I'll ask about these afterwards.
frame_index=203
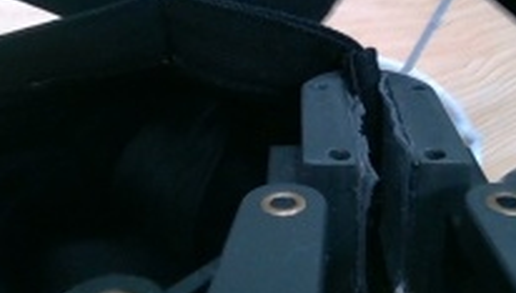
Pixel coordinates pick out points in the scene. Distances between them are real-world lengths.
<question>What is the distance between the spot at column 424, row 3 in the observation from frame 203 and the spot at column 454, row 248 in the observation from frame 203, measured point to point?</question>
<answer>47.4 cm.</answer>
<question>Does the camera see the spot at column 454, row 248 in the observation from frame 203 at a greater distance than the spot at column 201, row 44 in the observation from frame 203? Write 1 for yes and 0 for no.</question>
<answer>0</answer>
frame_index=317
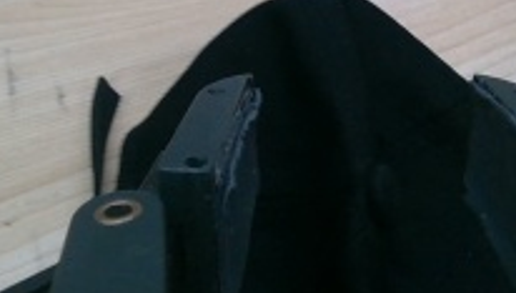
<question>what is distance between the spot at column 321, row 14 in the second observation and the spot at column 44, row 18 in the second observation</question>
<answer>14.1 cm.</answer>
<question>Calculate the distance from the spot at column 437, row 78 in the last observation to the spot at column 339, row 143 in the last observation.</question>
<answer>5.9 cm.</answer>
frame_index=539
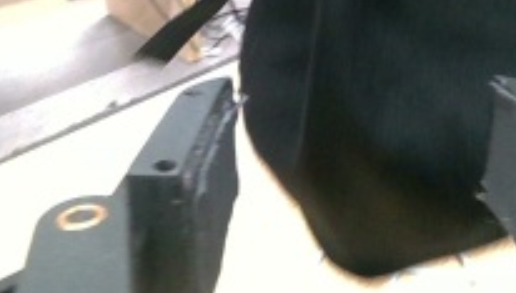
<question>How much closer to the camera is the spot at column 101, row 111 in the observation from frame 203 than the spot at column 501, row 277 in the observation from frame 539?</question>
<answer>27.3 cm.</answer>
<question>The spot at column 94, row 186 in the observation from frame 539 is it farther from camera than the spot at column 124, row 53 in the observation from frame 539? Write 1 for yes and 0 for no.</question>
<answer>0</answer>
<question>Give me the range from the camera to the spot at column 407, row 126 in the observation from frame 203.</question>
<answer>8.7 cm.</answer>
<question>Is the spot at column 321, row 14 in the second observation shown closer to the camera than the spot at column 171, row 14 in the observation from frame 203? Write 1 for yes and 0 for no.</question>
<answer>0</answer>
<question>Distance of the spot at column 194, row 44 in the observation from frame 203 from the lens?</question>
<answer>12.6 cm.</answer>
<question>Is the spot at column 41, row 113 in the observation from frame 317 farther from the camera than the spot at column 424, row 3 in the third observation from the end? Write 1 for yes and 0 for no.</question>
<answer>0</answer>
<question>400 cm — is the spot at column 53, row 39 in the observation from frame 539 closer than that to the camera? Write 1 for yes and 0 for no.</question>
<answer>1</answer>
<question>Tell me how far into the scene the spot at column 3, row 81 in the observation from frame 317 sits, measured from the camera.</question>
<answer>26.1 cm.</answer>
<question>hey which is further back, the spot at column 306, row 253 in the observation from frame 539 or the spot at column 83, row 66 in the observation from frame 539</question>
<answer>The spot at column 83, row 66 in the observation from frame 539.</answer>
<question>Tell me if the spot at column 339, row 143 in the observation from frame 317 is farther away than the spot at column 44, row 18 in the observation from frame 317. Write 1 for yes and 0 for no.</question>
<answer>0</answer>
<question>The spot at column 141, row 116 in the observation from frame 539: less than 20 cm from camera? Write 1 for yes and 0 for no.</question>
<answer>0</answer>
